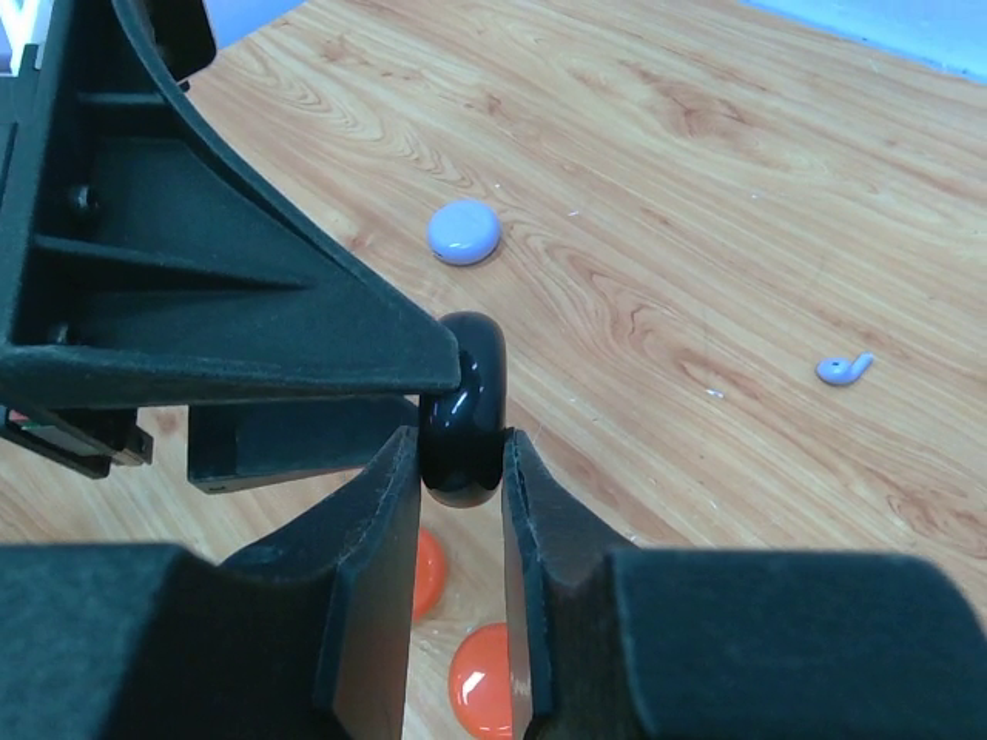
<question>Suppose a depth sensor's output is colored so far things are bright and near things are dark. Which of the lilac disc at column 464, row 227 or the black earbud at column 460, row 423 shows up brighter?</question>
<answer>the lilac disc</answer>
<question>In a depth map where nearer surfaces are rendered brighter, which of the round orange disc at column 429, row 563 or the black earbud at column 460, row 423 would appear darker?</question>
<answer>the round orange disc</answer>
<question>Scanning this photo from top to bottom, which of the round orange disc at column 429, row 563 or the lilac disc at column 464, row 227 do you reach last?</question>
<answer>the round orange disc</answer>
